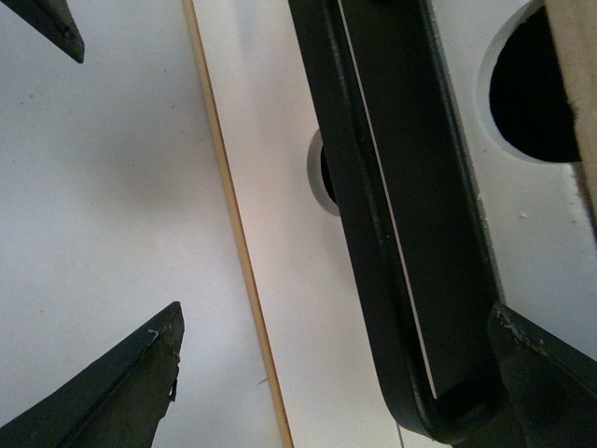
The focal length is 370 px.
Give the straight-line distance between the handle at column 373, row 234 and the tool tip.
about 2.5 centimetres
